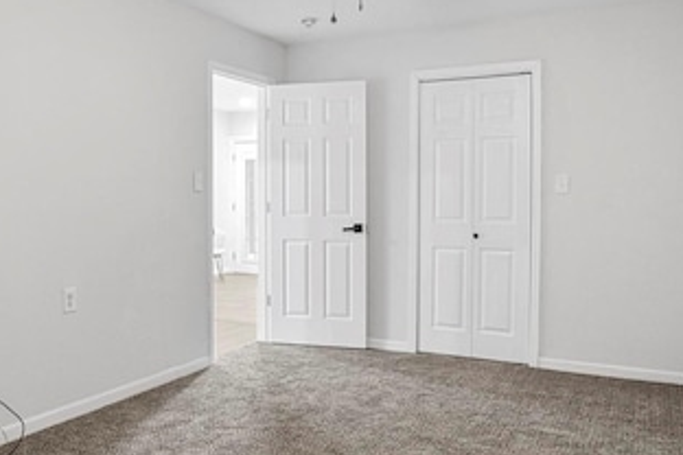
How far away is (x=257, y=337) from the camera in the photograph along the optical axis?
18.6 feet

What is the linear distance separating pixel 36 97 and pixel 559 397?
10.5ft

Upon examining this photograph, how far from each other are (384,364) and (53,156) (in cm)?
253

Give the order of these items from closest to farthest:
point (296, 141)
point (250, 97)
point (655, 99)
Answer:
1. point (655, 99)
2. point (296, 141)
3. point (250, 97)

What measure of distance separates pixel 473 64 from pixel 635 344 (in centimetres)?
206

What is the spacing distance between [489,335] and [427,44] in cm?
206

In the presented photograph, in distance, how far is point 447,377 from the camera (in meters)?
4.58

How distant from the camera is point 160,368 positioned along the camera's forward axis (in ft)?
14.1

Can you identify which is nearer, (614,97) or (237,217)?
(614,97)

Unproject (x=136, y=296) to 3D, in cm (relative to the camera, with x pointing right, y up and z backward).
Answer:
(-117, -39, -409)

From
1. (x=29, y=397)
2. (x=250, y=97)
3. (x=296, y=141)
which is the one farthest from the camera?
(x=250, y=97)

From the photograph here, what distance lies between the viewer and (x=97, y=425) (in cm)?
353

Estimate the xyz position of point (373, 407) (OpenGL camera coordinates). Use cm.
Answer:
(16, -95, -393)

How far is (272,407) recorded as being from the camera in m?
3.88

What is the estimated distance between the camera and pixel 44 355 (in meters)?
3.50

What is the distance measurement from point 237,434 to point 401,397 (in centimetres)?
107

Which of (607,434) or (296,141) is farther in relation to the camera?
(296,141)

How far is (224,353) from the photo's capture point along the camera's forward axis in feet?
16.9

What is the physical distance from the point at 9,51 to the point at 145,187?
1146 mm

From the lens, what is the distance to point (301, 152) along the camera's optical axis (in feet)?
17.7

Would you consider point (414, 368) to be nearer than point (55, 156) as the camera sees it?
No

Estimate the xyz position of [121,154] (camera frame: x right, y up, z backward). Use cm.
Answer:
(-123, 41, -395)

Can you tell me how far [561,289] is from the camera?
481 cm
